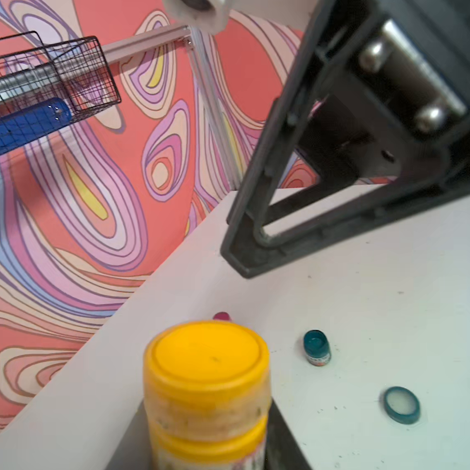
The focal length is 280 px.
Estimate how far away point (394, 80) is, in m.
0.074
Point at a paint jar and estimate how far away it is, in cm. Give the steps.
Location: (206, 361)
Edge pixels: (146, 410), (269, 406)
Span in pixels = √((269 − 146)² + (410 − 406)²) = 123 px
Actual span ≈ 2.9 cm
Depth = focal length × actual span / span in pixels = 280 × 2.9 / 123 = 6.6 cm
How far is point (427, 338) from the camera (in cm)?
35.1
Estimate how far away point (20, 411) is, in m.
0.510
